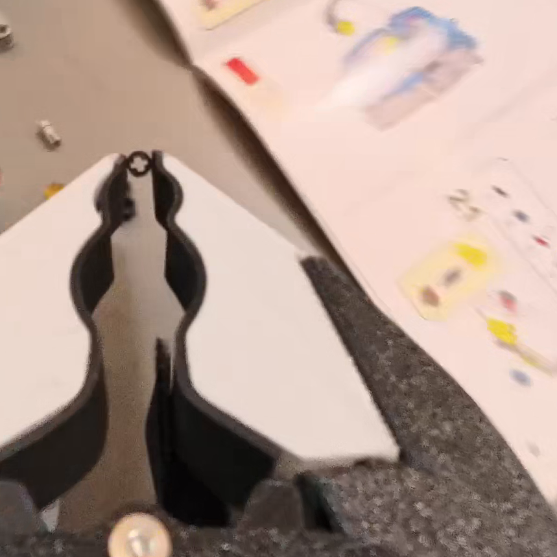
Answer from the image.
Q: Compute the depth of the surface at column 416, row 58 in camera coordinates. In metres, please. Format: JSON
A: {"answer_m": 0.203}
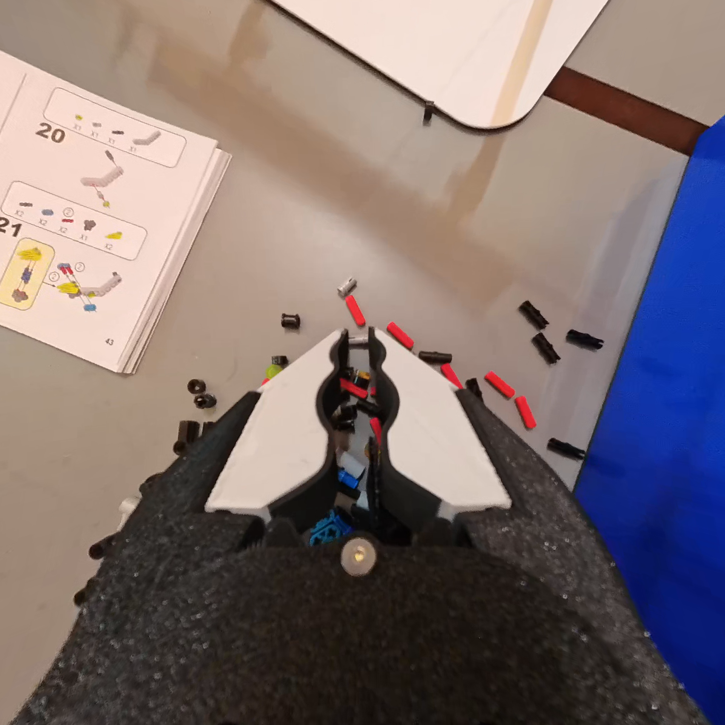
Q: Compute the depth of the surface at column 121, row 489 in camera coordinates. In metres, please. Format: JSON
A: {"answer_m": 0.150}
